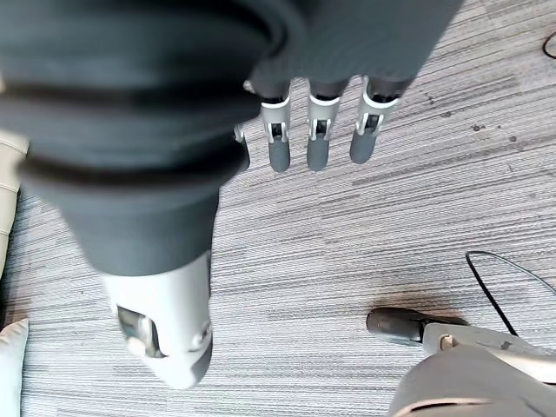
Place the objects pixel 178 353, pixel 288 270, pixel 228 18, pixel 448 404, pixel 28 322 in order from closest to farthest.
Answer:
pixel 228 18, pixel 178 353, pixel 448 404, pixel 288 270, pixel 28 322

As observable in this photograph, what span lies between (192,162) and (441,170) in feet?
2.16

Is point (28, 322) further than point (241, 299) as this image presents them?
Yes

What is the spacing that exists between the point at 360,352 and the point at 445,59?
0.68 metres

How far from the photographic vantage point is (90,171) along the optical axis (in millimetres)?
48

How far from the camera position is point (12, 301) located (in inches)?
43.78

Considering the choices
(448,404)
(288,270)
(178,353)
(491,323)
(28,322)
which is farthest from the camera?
(28,322)

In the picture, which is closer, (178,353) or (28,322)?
(178,353)

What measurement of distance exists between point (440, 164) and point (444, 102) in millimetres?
146

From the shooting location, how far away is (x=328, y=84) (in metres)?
0.11

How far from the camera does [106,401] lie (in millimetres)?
814

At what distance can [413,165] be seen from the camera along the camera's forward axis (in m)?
0.60

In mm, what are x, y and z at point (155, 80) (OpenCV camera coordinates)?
(-16, -21, 41)

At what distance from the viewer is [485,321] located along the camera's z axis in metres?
0.51

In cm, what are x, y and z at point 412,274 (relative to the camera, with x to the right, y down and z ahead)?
(30.4, 11.0, 56.7)

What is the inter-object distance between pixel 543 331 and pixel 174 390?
2.680 feet

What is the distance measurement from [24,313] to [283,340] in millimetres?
1068

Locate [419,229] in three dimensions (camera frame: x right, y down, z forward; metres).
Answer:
(0.323, 0.017, 0.575)

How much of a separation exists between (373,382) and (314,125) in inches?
23.14

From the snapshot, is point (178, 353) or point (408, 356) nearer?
point (178, 353)

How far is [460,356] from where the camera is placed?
0.721 feet

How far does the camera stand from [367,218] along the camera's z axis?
61.9 centimetres

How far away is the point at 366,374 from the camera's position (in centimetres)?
56.9
